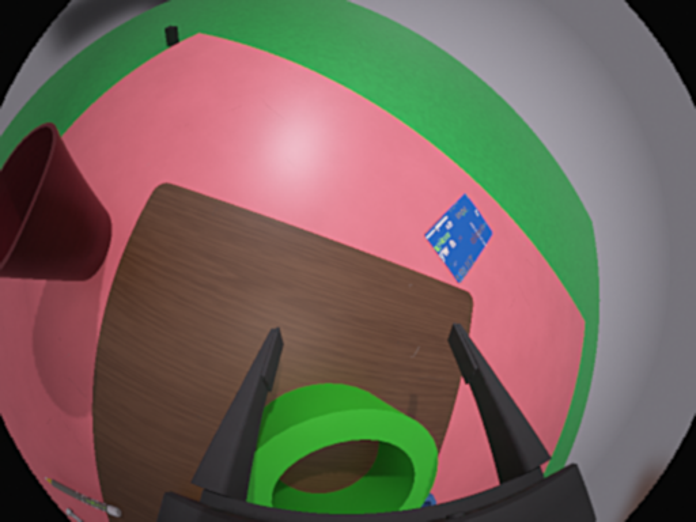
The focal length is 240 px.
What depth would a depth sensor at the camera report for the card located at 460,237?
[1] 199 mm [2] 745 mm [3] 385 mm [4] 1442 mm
[1] 199 mm
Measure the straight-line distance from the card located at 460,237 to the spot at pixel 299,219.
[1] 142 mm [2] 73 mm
[1] 142 mm
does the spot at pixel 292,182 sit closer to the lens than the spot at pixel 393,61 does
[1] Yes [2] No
[1] Yes
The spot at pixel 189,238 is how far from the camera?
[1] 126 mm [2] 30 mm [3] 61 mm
[1] 126 mm
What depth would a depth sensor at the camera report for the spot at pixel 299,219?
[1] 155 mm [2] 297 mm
[1] 155 mm
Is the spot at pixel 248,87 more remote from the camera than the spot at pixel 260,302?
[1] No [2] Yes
[2] Yes
